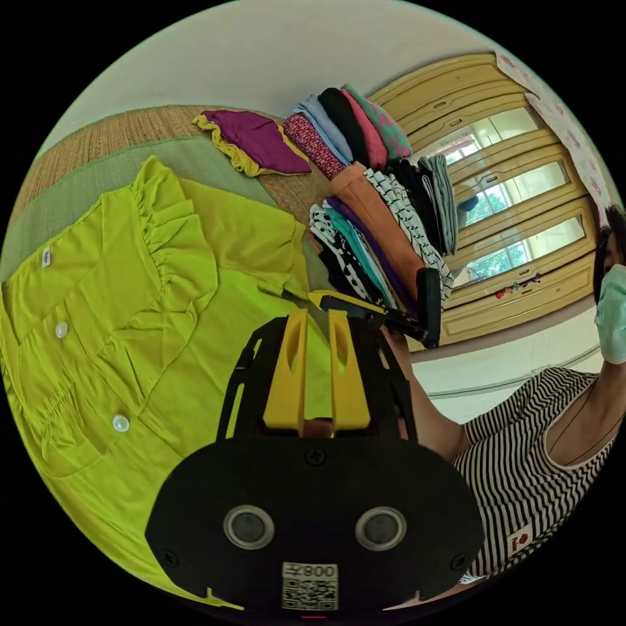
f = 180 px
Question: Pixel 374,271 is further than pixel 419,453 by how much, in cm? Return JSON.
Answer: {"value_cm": 45}

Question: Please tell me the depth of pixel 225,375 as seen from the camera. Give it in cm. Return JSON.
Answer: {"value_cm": 25}

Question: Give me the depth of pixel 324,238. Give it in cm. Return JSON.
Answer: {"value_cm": 48}

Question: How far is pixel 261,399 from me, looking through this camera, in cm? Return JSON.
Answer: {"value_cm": 7}

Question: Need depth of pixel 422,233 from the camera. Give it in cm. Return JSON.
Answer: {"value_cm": 39}

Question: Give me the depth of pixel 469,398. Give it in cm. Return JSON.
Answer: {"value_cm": 163}

